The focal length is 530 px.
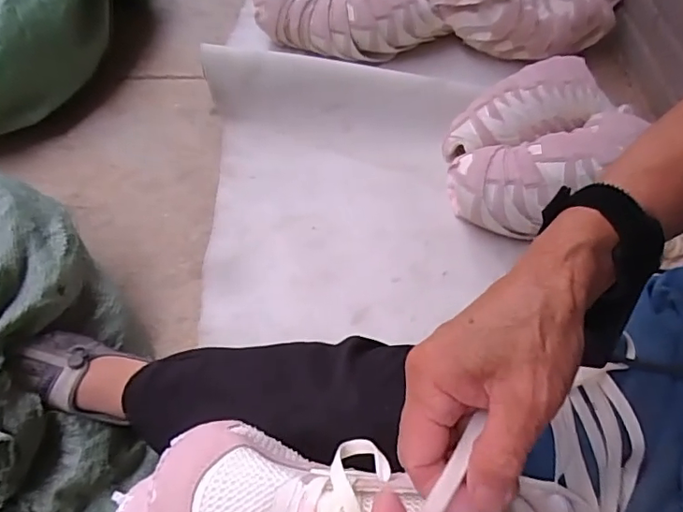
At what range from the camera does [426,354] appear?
23.2cm

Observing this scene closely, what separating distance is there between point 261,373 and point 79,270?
13.07 inches

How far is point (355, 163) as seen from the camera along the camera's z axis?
3.162 ft

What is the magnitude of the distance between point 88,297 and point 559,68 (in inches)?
31.94

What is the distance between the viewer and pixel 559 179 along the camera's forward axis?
0.73 metres

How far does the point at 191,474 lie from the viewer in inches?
12.20

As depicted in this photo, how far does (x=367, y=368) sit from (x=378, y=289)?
0.42m

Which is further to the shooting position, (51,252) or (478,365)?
(51,252)

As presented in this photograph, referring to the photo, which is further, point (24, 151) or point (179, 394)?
point (24, 151)

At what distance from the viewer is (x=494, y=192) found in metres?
0.76

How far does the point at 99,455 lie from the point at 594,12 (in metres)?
1.16

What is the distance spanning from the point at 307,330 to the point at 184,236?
272mm

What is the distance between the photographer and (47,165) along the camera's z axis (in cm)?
99.2

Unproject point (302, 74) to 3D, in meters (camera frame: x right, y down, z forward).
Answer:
(-0.068, -0.340, 0.978)

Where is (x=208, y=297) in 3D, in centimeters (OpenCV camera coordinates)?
(-19.4, 5.9, 80.8)

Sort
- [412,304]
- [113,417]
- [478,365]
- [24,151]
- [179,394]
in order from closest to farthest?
[478,365] → [179,394] → [113,417] → [412,304] → [24,151]

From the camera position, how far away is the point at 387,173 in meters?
0.96

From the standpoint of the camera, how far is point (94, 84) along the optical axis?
1.11m

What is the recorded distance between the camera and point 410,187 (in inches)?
37.05

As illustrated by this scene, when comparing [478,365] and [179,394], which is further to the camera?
[179,394]

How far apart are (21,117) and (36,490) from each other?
2.290ft

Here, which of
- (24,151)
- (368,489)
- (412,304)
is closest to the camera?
(368,489)

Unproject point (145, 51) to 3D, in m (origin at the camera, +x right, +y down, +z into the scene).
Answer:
(-0.433, -0.461, 1.204)
